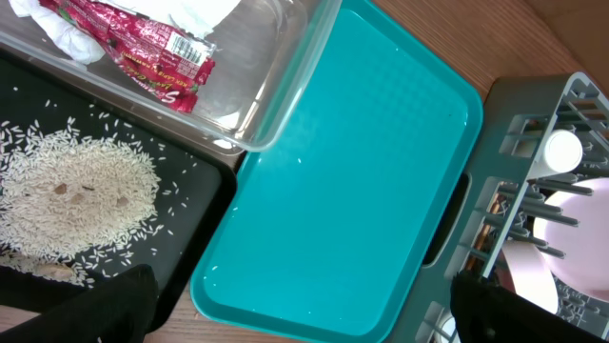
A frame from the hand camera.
| Tool tip up/down in camera frame to the red snack wrapper located at (152, 52) | Up. |
| the shallow black tray located at (206, 206) L/R of the gripper | Left. |
| Euclidean distance to the teal tray located at (352, 181) from fingertips | 0.318 m. |
| the shallow black tray located at (206, 206) depth (from camera) | 0.341 m. |
| gripper advance needed to reach the red snack wrapper located at (152, 52) | 0.215 m. |
